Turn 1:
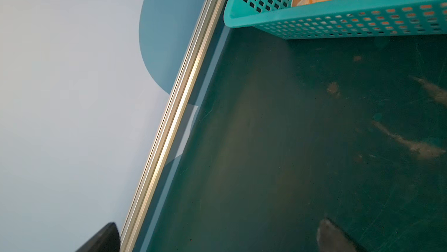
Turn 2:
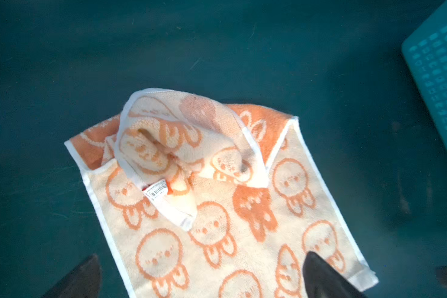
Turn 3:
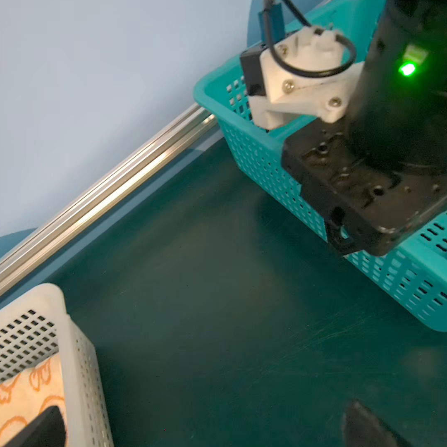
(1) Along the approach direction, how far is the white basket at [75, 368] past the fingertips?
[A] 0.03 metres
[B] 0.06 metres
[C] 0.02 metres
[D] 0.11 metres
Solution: [D] 0.11 metres
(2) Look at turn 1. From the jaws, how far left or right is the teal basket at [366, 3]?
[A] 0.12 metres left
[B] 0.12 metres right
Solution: [B] 0.12 metres right
